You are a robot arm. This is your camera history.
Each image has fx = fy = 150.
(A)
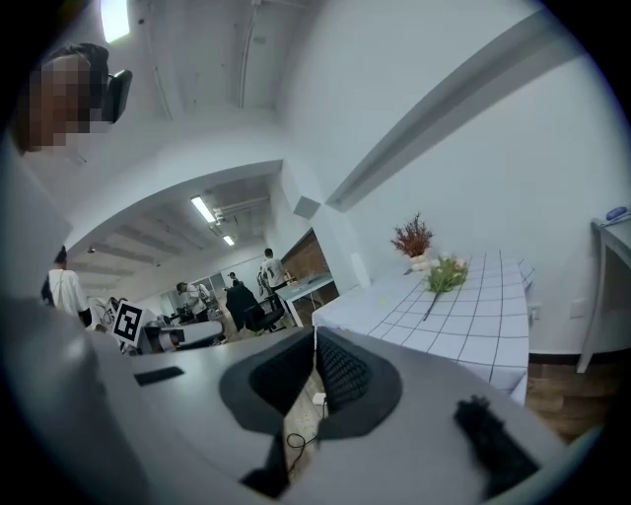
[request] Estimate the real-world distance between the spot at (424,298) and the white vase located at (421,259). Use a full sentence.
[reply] The straight-line distance between the spot at (424,298) and the white vase located at (421,259) is 30cm.
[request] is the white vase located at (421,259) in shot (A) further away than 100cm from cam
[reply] No
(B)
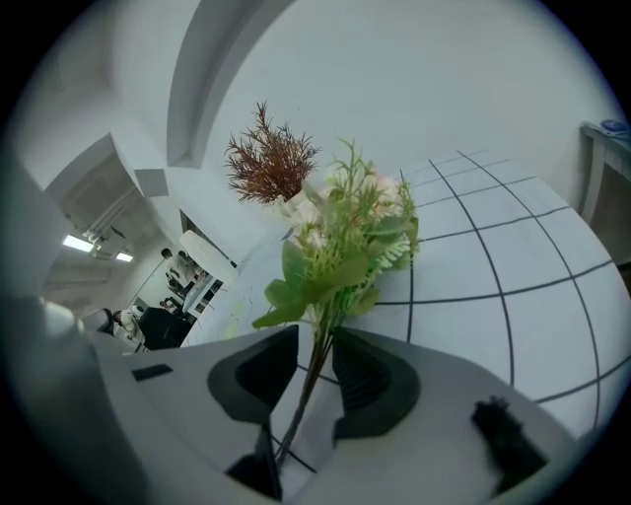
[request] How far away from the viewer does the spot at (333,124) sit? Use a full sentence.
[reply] The spot at (333,124) is at a depth of 36cm.
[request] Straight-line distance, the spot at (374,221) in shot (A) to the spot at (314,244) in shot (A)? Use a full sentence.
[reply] The distance from the spot at (374,221) in shot (A) to the spot at (314,244) in shot (A) is 143cm.
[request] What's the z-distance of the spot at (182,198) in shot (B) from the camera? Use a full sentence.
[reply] From the lens, the spot at (182,198) in shot (B) is about 75cm away.
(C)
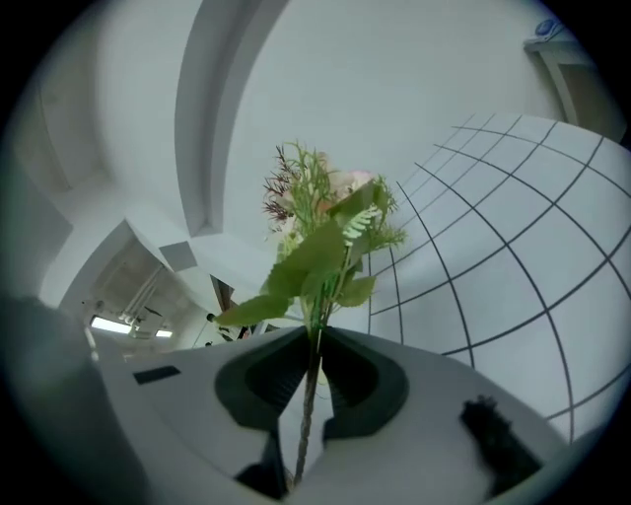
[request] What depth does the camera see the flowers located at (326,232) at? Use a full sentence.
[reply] From where the picture was taken, the flowers located at (326,232) is about 10cm away.
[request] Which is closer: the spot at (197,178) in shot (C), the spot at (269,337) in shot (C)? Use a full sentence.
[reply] Depth-wise, of the spot at (197,178) in shot (C) and the spot at (269,337) in shot (C), the nearer is the spot at (269,337) in shot (C).
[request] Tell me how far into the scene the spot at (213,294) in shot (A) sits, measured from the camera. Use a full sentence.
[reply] Along the camera's viewing axis, the spot at (213,294) in shot (A) is 492cm out.
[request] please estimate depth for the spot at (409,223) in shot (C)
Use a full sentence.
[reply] The estimated depth of the spot at (409,223) in shot (C) from the camera is 23cm.
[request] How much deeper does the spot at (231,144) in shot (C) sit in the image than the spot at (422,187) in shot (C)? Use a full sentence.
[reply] The spot at (231,144) in shot (C) sits deeper in the scene than the spot at (422,187) in shot (C), by 25cm.
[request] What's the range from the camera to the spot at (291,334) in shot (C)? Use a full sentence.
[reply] The z-distance from the camera to the spot at (291,334) in shot (C) is 9cm.
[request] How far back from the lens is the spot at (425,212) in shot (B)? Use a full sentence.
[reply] The spot at (425,212) in shot (B) sits 16cm from the camera.
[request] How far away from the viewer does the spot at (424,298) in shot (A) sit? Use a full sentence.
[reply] Relative to the camera, the spot at (424,298) in shot (A) sits at a depth of 44cm.
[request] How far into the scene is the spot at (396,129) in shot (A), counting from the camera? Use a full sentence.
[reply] From where the picture was taken, the spot at (396,129) in shot (A) is about 60cm away.
